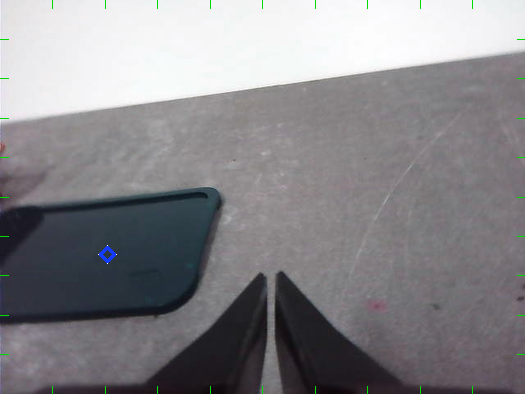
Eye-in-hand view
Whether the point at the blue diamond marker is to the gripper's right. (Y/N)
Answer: N
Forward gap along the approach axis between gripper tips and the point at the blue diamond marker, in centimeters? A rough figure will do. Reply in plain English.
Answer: 20 cm.
